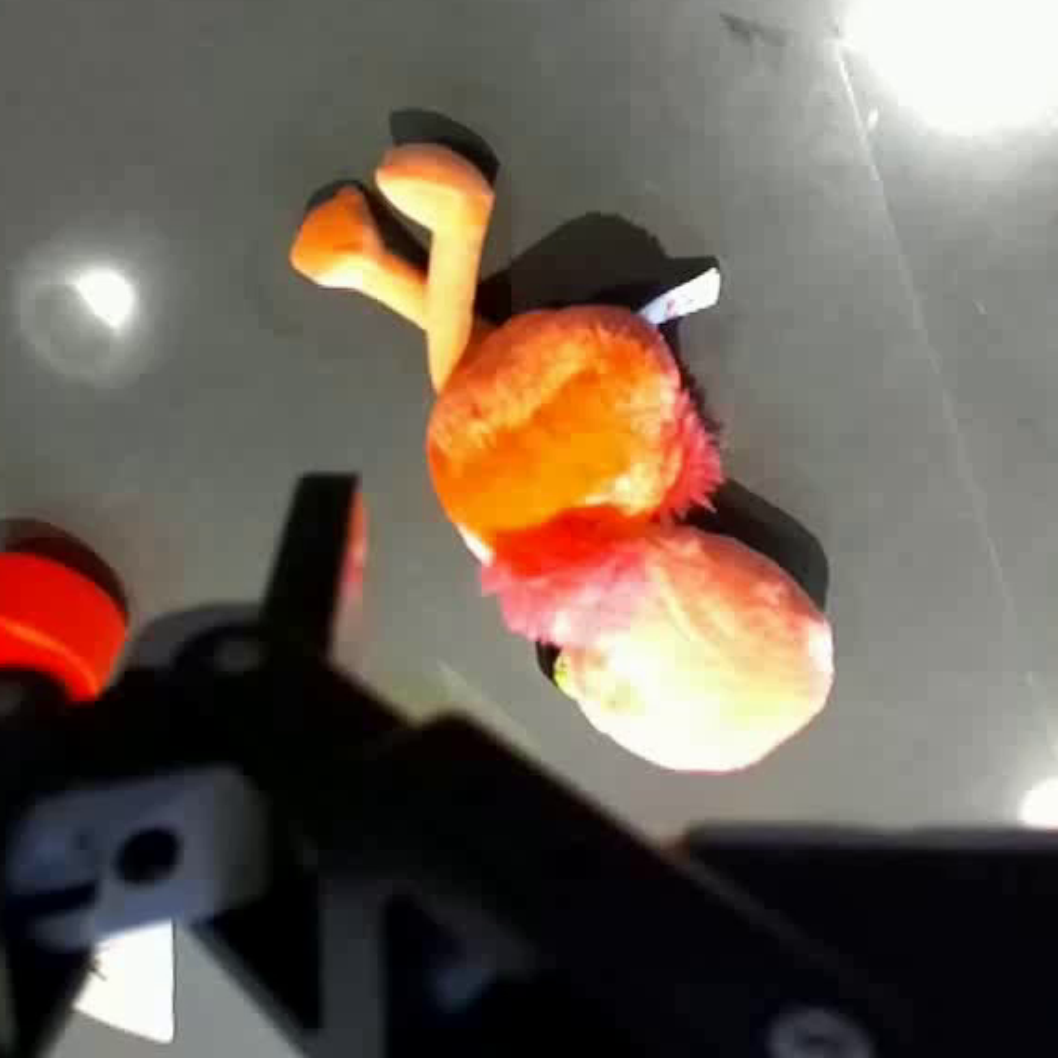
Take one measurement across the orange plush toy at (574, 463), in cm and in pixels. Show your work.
Physical size: about 21.7 cm
Opposite edges: (390, 153), (752, 762)
Size in pixels = sqrt((752 - 390)^2 + (762 - 153)^2) = 708 px
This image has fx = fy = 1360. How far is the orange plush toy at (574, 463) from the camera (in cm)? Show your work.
Distance = focal length * physical size / size in pixels = 1360 * 21.7 / 708 = 41.7 cm
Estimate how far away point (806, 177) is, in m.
0.397
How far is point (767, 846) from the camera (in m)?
0.096
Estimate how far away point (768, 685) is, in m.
0.413
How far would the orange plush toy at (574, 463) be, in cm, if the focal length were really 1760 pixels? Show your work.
Distance = focal length * physical size / size in pixels = 1760 * 21.7 / 708 = 53.9 cm
